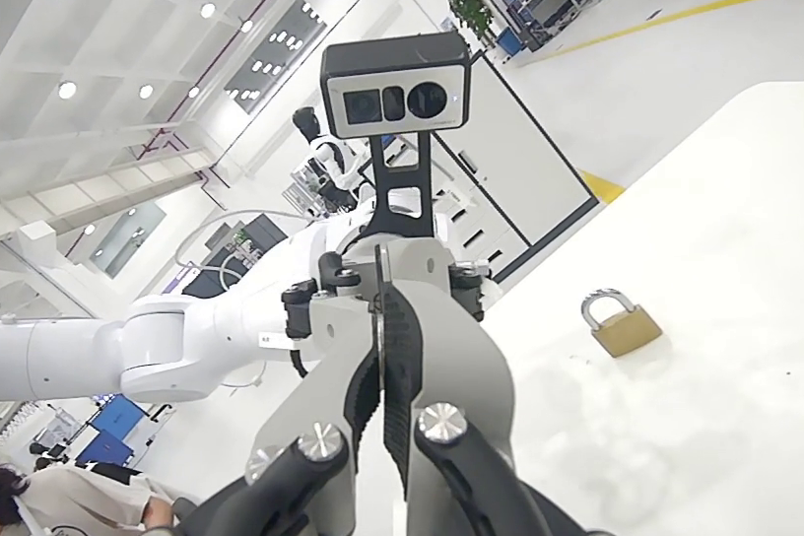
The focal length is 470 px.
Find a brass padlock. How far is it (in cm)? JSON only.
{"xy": [627, 330], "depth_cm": 38.3}
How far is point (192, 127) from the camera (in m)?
6.215
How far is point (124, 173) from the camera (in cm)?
594.5
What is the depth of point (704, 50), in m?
2.453
